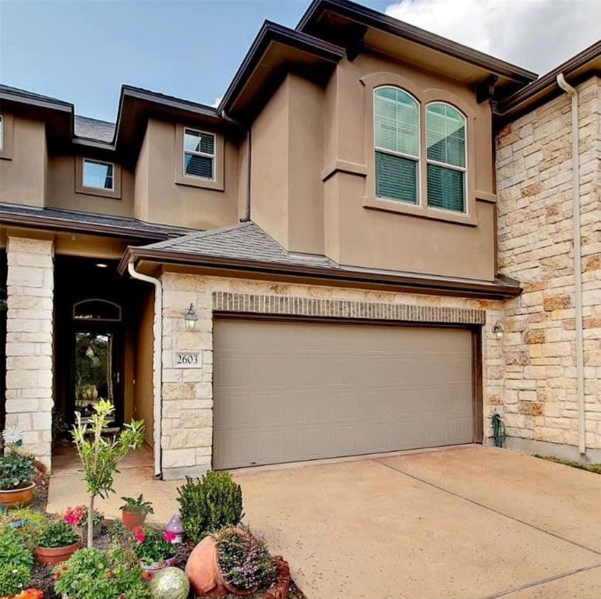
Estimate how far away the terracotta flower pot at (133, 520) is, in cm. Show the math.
Edge pixels: (121, 518), (145, 518)
Physical span ≈ 20.9 cm
Span in pixels = 145 - 121 = 24 px
Focal length ≈ 470 px
Distance from the camera = focal length * physical span / span in pixels = 470 * 20.9 / 24 = 409.3 cm
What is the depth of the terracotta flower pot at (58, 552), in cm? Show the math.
Edge pixels: (35, 552), (81, 546)
Physical span ≈ 34.4 cm
Span in pixels = sqrt((81 - 35)^2 + (552 - 546)^2) = 46 px
Distance from the camera = focal length * physical span / span in pixels = 470 * 34.4 / 46 = 351.5 cm
